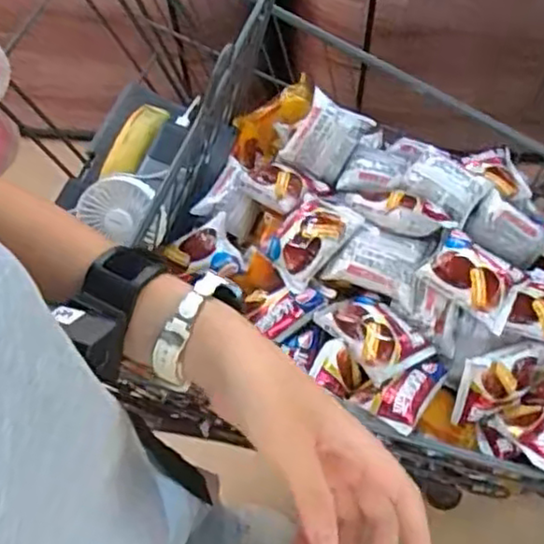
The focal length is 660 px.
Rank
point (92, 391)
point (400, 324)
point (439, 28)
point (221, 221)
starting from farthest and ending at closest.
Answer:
1. point (439, 28)
2. point (221, 221)
3. point (400, 324)
4. point (92, 391)

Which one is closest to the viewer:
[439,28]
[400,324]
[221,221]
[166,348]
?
[166,348]

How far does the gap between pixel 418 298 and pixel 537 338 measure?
0.418ft

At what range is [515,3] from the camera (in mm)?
1165

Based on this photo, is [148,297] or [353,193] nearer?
[148,297]

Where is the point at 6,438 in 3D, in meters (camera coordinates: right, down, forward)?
(-0.094, 0.059, 0.244)

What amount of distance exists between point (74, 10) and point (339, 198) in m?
0.769

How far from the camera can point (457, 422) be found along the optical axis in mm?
654

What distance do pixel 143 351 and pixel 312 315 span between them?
0.972 ft

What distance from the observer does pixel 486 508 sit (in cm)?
127.1

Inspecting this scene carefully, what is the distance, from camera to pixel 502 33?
4.041 feet

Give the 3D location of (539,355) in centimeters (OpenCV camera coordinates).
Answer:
(27.8, 8.6, 67.0)

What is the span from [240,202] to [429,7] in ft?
2.260

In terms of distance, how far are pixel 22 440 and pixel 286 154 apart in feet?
1.809

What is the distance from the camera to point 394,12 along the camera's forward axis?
3.886 ft

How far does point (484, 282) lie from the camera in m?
0.635

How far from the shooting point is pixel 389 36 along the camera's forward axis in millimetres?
1241

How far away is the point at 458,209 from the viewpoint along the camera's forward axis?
27.39 inches

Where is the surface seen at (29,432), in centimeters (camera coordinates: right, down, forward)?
(-9.1, 6.0, 25.7)

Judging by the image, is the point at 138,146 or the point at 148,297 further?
the point at 138,146

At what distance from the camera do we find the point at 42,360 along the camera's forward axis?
26.9 cm

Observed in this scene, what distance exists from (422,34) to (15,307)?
1155 mm
